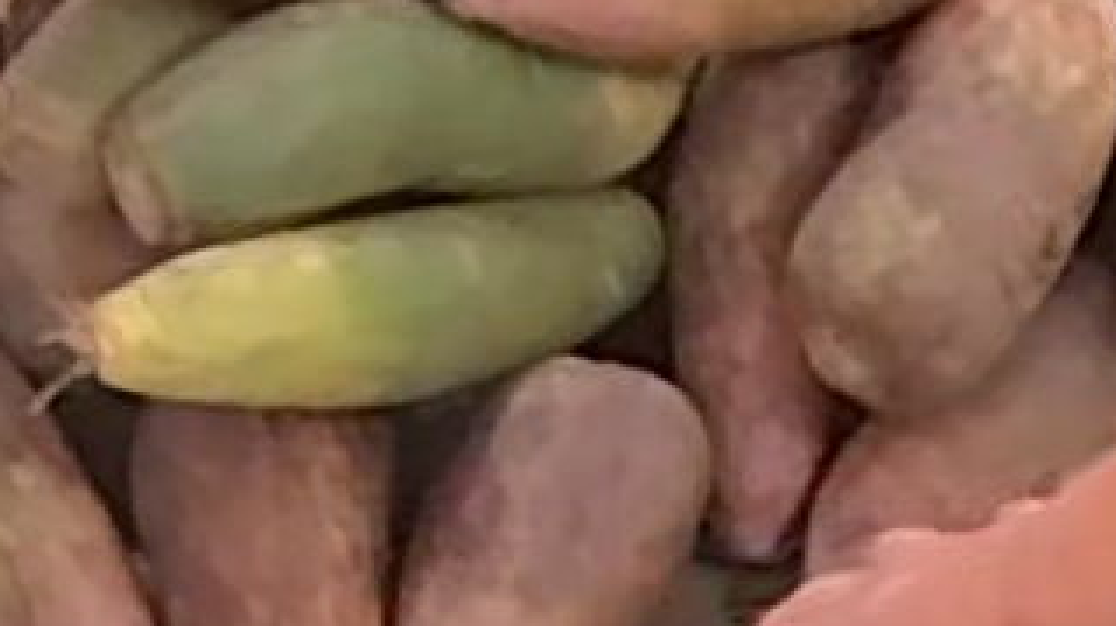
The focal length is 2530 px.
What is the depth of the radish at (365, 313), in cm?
71.0
